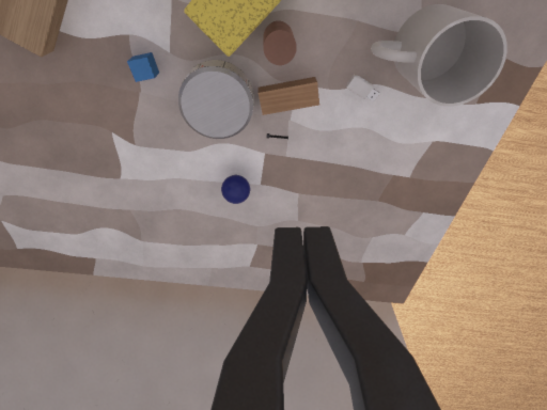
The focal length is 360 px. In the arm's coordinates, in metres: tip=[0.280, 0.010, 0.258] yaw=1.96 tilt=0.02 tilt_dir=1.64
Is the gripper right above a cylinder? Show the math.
Cylinder: at (279, 43)
Where the gripper would land: (277, 57)
Gap right in the picture ≈ 0.002 m
Gap up in the picture ≈ 0.012 m
Picture right, in the arm's axes = (cos(yaw), sin(yaw)) = (cos(1.96), sin(1.96)) = (-0.379, 0.925)
Picture up, in the arm's axes = (-sin(yaw), cos(yaw)) = (-0.925, -0.379)
Move = gap right × picture right + gap up × picture up = 0.002 × (-0.379, 0.925) + 0.012 × (-0.925, -0.379) = (-0.012, -0.003) m
Target = tip + move = (0.280, 0.010) + (-0.012, -0.003) = (0.268, 0.007) m
Length of the move = √((-0.012)² + (-0.003)²) = 0.012 m
Lined up (within 0.02 m)? 0.012 < 0.02, so yes
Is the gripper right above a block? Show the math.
Block: at (288, 95)
Where the gripper would land: (277, 57)
Gap right in the picture ≈ 0.014 m
Gap up in the picture ≈ -0.051 m
Picture right, in the arm's axes = (cos(yaw), sin(yaw)) = (cos(1.96), sin(1.96)) = (-0.379, 0.925)
Picture up, in the arm's axes = (-sin(yaw), cos(yaw)) = (-0.925, -0.379)
Move = gap right × picture right + gap up × picture up = 0.014 × (-0.379, 0.925) + (-0.051) × (-0.925, -0.379) = (0.042, 0.032) m
Target = tip + move = (0.280, 0.010) + (0.042, 0.032) = (0.322, 0.042) m
Length of the move = √(0.042² + 0.032²) = 0.053 m
Lined up (within 0.02 m)? 0.053 ≥ 0.02, so no
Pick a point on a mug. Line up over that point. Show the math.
Mug: at (450, 56)
Where the gripper would land: (277, 57)
Gap right in the picture ≈ 0.199 m
Gap up in the picture ≈ -0.017 m
Picture right, in the arm's axes = (cos(yaw), sin(yaw)) = (cos(1.96), sin(1.96)) = (-0.379, 0.925)
Picture up, in the arm's axes = (-sin(yaw), cos(yaw)) = (-0.925, -0.379)
Move = gap right × picture right + gap up × picture up = 0.199 × (-0.379, 0.925) + (-0.017) × (-0.925, -0.379) = (-0.060, 0.191) m
Target = tip + move = (0.280, 0.010) + (-0.060, 0.191) = (0.220, 0.201) m
Length of the move = √((-0.060)² + 0.191²) = 0.200 m
Lined up before moving (within 0.02 m)? 0.200 ≥ 0.02, so no
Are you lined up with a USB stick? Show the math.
USB stick: at (362, 88)
Where the gripper would land: (277, 57)
Gap right in the picture ≈ 0.101 m
Gap up in the picture ≈ -0.048 m
Picture right, in the arm's axes = (cos(yaw), sin(yaw)) = (cos(1.96), sin(1.96)) = (-0.379, 0.925)
Picture up, in the arm's axes = (-sin(yaw), cos(yaw)) = (-0.925, -0.379)
Move = gap right × picture right + gap up × picture up = 0.101 × (-0.379, 0.925) + (-0.048) × (-0.925, -0.379) = (0.006, 0.112) m
Target = tip + move = (0.280, 0.010) + (0.006, 0.112) = (0.286, 0.122) m
Length of the move = √(0.006² + 0.112²) = 0.112 m
Lined up (within 0.02 m)? 0.112 ≥ 0.02, so no
